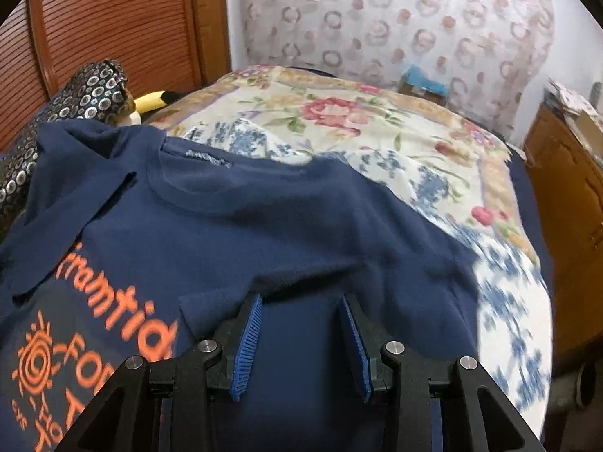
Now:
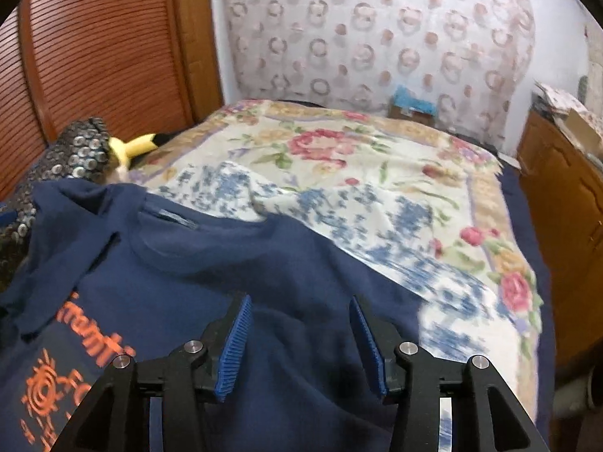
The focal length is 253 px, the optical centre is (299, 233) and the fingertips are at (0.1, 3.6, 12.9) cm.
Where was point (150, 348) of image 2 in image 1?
[169, 301]
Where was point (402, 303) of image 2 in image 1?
[458, 254]
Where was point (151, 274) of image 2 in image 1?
[175, 215]
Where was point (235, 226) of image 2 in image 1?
[274, 167]
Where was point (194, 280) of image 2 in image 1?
[226, 220]
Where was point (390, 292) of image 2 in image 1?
[445, 243]
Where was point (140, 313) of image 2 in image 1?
[161, 260]
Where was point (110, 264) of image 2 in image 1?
[124, 206]
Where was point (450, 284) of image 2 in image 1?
[495, 244]
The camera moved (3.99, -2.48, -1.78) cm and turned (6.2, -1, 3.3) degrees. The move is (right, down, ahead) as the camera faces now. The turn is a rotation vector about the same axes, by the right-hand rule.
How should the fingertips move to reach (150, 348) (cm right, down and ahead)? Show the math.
In image 1: (169, 301)
Lens distortion: too large to triangulate
Estimated depth ≈ 14.6 cm
Right of the camera ≈ -10.8 cm
Down from the camera ≈ 8.3 cm
Offset = (right, down, depth) − fingertips = (-10.8, 8.3, 14.6) − (0.1, 3.6, 12.9) = (-10.9, 4.7, 1.7) cm
If I closed now, would that point be between the fingertips? no
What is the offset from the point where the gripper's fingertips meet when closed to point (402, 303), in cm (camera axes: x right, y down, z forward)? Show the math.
In image 1: (458, 254)
Lens distortion: too large to triangulate
Estimated depth ≈ 15.7 cm
Right of the camera ≈ 7.0 cm
Down from the camera ≈ 4.7 cm
Offset = (right, down, depth) − fingertips = (7.0, 4.7, 15.7) − (0.1, 3.6, 12.9) = (6.9, 1.1, 2.8) cm
If I closed now, would that point be between the fingertips? no
